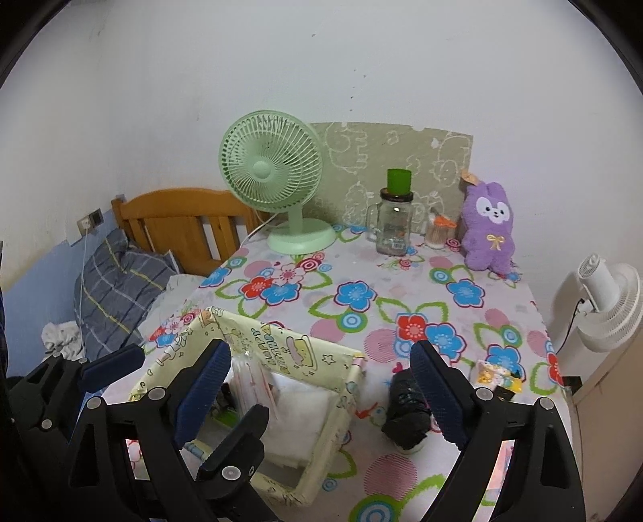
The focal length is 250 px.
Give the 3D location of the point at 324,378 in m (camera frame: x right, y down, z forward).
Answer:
(0.005, 0.115, 0.259)

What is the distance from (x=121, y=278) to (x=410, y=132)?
1.16 metres

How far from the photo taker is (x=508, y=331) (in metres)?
0.33

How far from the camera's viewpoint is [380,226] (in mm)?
514

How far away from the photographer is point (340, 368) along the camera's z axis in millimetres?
241

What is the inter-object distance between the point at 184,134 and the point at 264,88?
34.8 centimetres

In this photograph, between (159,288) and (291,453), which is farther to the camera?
(159,288)

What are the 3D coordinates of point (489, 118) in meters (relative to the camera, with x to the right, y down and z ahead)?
(0.405, -0.375, 0.396)

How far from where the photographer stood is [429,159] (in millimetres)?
518

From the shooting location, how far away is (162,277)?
84.1cm

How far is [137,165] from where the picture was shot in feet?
2.60

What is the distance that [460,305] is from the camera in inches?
15.59

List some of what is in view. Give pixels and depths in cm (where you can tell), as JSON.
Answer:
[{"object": "purple plush rabbit", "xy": [488, 237], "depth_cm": 44.5}, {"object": "green desk fan", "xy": [277, 181], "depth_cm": 43.5}, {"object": "white fan", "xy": [607, 305]}, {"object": "pale yellow cartoon-print storage box", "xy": [281, 345], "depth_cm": 26.0}]

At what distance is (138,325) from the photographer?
0.71 meters

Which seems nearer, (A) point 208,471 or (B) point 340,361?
(A) point 208,471

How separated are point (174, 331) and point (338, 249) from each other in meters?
0.40

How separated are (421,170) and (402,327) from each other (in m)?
0.40
